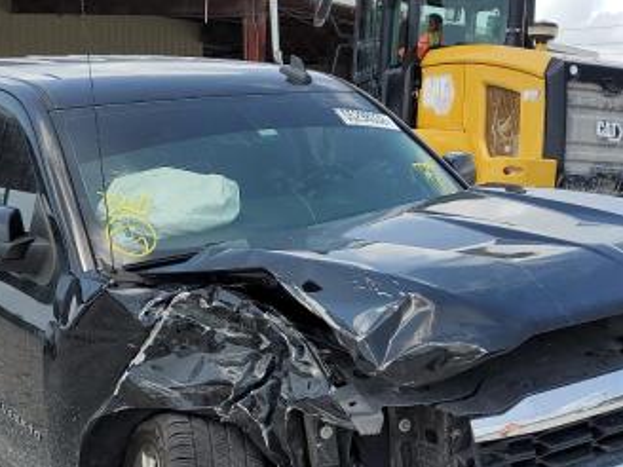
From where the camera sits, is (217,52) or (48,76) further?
(217,52)

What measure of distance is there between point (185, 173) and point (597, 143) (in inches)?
280

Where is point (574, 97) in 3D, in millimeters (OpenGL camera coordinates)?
(2526, 1296, -9511)

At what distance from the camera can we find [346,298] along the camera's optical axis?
2.48m

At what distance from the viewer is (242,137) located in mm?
3722

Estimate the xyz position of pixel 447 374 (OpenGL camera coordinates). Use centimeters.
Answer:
(32, -33, -229)

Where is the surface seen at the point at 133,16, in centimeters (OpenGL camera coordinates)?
(-449, 548, -2540)

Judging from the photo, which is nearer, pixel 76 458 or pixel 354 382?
pixel 354 382

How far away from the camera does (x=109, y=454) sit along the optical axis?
3.01 meters

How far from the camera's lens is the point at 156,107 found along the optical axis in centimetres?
369

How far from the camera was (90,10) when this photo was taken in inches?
986

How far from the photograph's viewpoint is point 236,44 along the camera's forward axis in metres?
29.5

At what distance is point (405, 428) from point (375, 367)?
0.20 metres

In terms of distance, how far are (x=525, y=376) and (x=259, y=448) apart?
30.2 inches

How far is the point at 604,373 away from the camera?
2.46 m

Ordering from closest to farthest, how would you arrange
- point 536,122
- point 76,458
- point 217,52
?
point 76,458
point 536,122
point 217,52

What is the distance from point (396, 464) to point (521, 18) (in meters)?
9.06

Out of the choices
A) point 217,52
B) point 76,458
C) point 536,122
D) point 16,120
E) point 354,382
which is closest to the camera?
point 354,382

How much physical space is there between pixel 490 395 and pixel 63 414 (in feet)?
4.76

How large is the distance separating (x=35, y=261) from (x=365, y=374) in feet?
4.45

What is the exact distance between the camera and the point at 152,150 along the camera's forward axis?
350 centimetres

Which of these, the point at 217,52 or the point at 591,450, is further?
the point at 217,52

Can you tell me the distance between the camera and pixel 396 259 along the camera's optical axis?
270 centimetres
